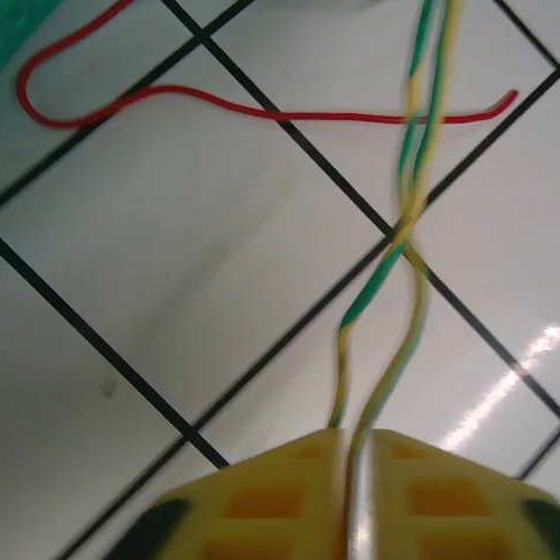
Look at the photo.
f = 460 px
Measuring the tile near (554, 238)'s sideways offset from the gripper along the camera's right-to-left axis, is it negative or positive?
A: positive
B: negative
B: negative
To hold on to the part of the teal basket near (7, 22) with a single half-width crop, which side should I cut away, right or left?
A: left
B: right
B: right
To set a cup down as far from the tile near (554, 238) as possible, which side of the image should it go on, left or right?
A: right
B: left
B: left
